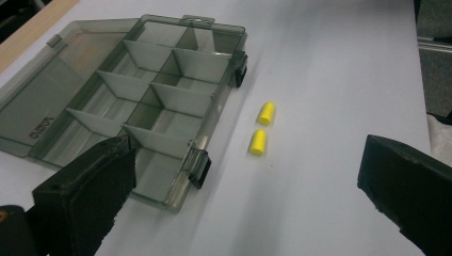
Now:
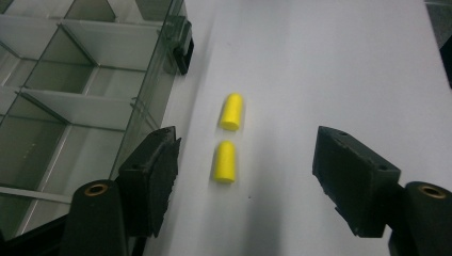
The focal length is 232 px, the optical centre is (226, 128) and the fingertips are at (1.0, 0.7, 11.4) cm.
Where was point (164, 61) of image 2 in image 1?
[229, 77]
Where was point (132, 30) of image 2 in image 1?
[213, 57]
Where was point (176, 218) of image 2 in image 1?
[223, 171]
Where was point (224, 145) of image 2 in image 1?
[258, 132]
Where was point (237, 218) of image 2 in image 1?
[262, 176]
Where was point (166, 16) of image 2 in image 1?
[235, 51]
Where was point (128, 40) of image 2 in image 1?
[209, 62]
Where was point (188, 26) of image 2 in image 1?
[245, 57]
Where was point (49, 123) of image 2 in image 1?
[152, 107]
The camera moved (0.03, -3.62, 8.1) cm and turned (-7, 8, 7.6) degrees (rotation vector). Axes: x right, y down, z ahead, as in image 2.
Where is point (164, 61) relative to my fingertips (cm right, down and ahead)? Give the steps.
Same point in image 1: (229, 77)
Lens distortion: small
Without the rotation = (229, 77) rotated by (7, -8, -7.6) degrees = (187, 48)
Parallax in x = 187 - 164 = 23 px
Pixels from centre = 187 - 226 = -39 px
Depth = (focal length · move right - pixels from centre · move ahead) / parallax = (232 · 0.03 - (-39) · 8.1) / 23 = (6.96 - (-315.9)) / 23 = 322.86 / 23 = 14.0 cm
Right of the camera = (x - centre x) · depth / focal length = (164 - 226) · 14.0 / 232 = -3.7 cm
Down from the camera = (y - centre y) · depth / focal length = (61 - 128) · 14.0 / 232 = -4.0 cm
Offset = (right, down, depth) - fingertips = (-3.7, -4.0, 14.0) - (1.0, 0.7, 11.4) = (-4.7, -4.7, 2.6) cm
Between the fingers? no
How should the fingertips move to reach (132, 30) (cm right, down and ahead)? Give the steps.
Same point in image 1: (213, 57)
Lens distortion: small
Without the rotation = (213, 57) rotated by (7, -8, -7.6) degrees = (167, 28)
Parallax in x = 167 - 132 = 35 px
Pixels from centre = 167 - 226 = -59 px
Depth = (focal length · move right - pixels from centre · move ahead) / parallax = (232 · 0.03 - (-59) · 8.1) / 35 = (6.96 - (-477.9)) / 35 = 484.86 / 35 = 13.9 cm
Right of the camera = (x - centre x) · depth / focal length = (132 - 226) · 13.9 / 232 = -5.6 cm
Down from the camera = (y - centre y) · depth / focal length = (30 - 128) · 13.9 / 232 = -5.9 cm
Offset = (right, down, depth) - fingertips = (-5.6, -5.9, 13.9) - (1.0, 0.7, 11.4) = (-6.6, -6.6, 2.5) cm
Between the fingers? no
